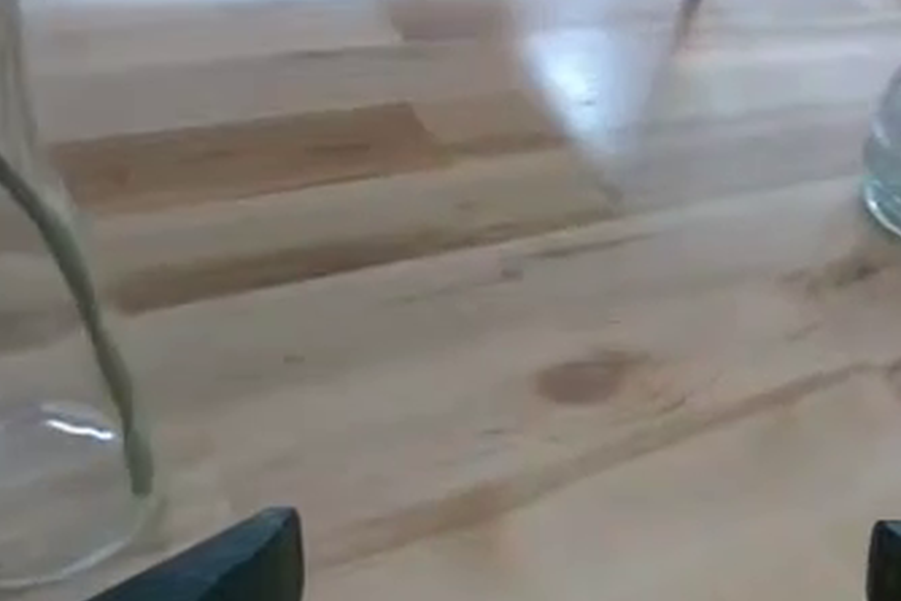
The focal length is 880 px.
remaining fingertip advance to the stem seen at <55, 235>? Answer in a sentence.
The remaining forward travel before the fingers are even with the stem seen at <55, 235> is 0.168 m.

Which side of the fingers is the stem seen at <55, 235> on, and how far over? Answer in a sentence.
The left/right displacement of the stem seen at <55, 235> relative to the tool tip is 0.151 m to the left.

Should the arm shift up or down, in the image from its camera, to be aimed at the stem seen at <55, 235>? Answer in a sentence.
Judging by the wrist camera, the tool tip reaches alignment with the stem seen at <55, 235> by moving up.

